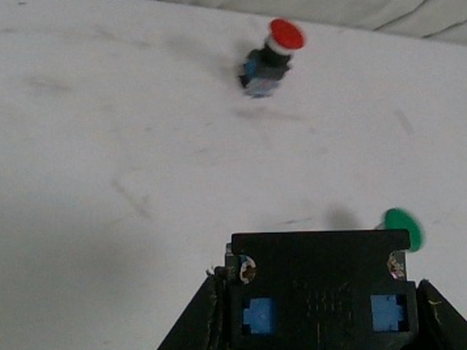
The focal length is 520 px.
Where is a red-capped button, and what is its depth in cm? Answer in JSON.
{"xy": [285, 33], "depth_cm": 48.9}
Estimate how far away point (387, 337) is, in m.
0.086
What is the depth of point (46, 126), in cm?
38.8
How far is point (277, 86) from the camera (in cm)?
55.7
